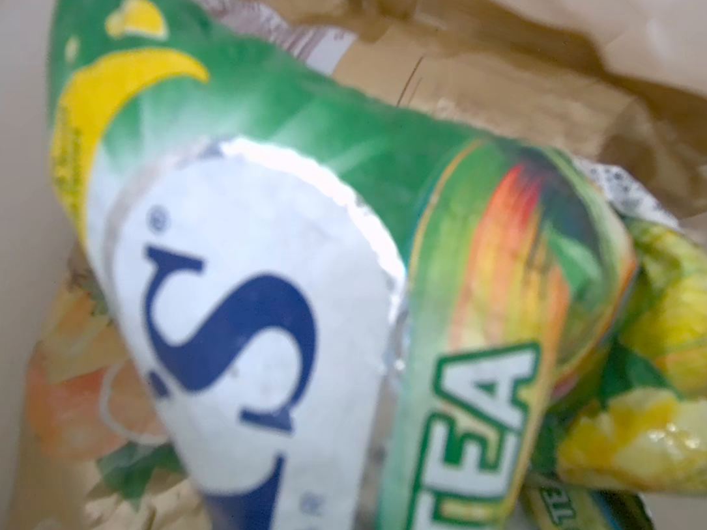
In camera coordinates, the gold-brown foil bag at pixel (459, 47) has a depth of 12.5 cm.
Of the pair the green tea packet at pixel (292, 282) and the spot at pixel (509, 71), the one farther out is the spot at pixel (509, 71).
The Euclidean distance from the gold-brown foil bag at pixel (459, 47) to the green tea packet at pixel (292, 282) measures 10.8 cm.
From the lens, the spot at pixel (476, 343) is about 4.8 cm away.
